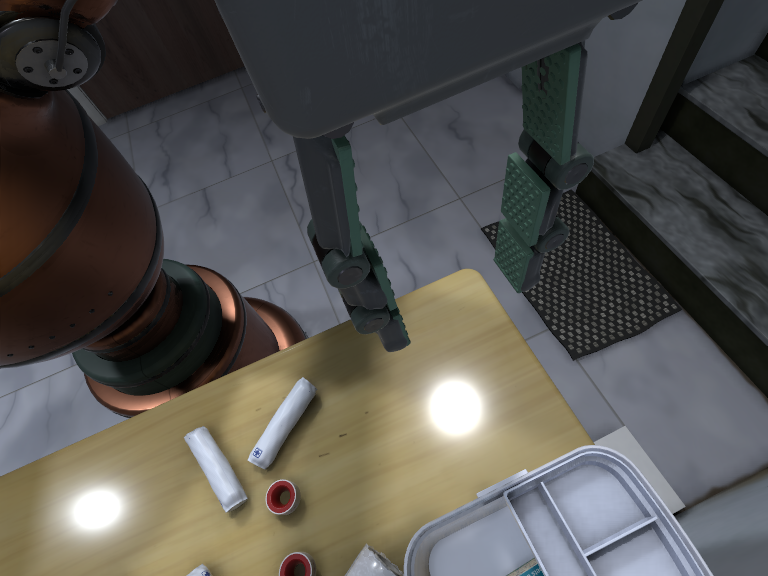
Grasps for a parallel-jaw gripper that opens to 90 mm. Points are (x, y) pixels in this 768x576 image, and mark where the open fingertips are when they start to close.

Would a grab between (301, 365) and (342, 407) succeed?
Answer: No

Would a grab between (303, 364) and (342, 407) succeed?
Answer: No

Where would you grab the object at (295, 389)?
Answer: [[271, 414], [302, 433]]

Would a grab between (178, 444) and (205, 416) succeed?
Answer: No

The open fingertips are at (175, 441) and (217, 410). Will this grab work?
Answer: No

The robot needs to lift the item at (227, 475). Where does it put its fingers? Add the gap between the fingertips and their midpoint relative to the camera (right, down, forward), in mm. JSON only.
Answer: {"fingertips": [[201, 481], [236, 452]], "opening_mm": 47, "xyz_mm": [-186, 202, 486]}

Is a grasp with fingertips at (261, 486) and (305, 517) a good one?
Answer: Yes

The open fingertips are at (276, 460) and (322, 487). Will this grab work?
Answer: No

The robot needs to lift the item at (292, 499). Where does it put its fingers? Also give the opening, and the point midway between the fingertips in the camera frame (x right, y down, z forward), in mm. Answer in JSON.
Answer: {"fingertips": [[277, 526], [292, 470]], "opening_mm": 55, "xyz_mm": [-106, 226, 462]}

